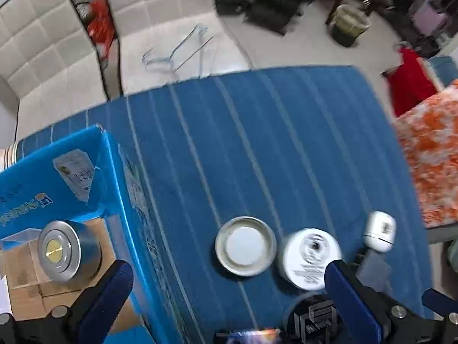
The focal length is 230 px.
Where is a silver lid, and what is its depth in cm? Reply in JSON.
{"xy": [245, 251], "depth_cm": 24.2}
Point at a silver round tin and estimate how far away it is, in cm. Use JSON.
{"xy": [67, 251], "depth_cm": 19.0}
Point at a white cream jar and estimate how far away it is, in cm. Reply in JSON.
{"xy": [310, 256], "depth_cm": 23.1}
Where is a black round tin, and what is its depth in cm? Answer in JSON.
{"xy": [314, 321], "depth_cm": 22.3}
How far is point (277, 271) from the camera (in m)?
0.258
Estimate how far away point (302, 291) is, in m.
0.255
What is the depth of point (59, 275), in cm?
18.6
